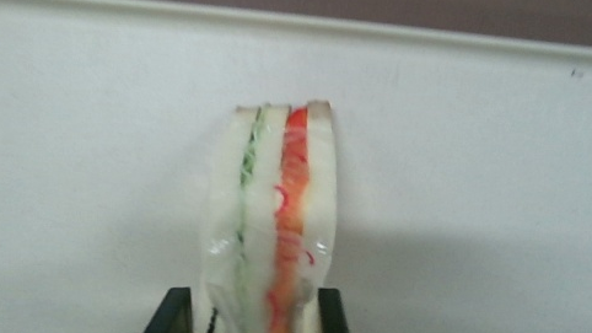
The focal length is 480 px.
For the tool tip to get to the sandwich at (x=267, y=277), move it 0cm right, 1cm up and 1cm forward.
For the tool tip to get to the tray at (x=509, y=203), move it 12cm right, 2cm up and 8cm forward.
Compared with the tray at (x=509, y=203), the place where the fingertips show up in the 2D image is lower.
